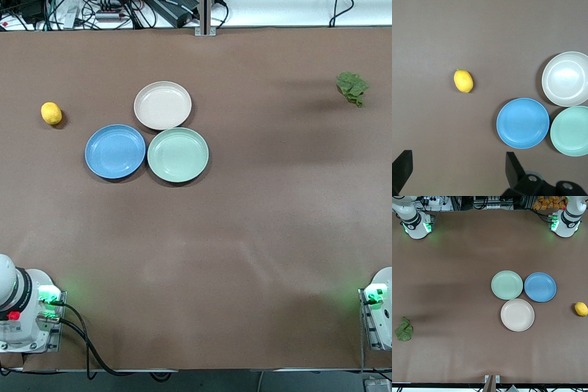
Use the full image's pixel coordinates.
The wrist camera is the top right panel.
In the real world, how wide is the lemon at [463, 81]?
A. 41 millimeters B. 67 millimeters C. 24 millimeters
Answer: B
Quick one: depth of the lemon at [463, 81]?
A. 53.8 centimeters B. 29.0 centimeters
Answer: A
